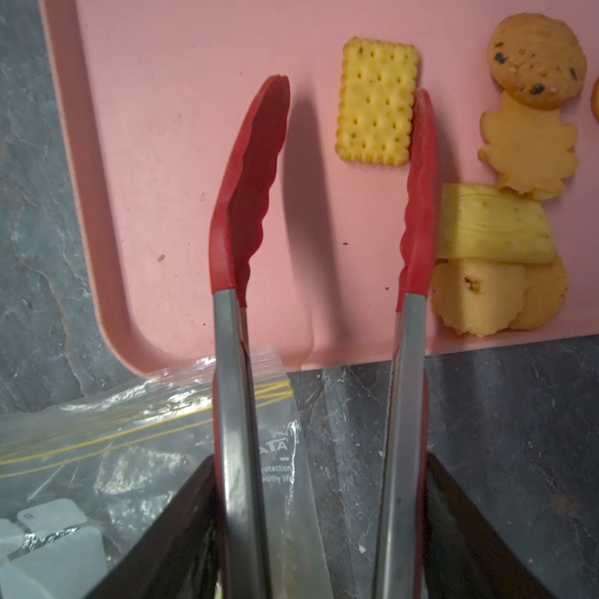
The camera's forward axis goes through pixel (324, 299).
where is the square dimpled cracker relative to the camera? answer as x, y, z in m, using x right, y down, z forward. 0.025, -0.087, 0.141
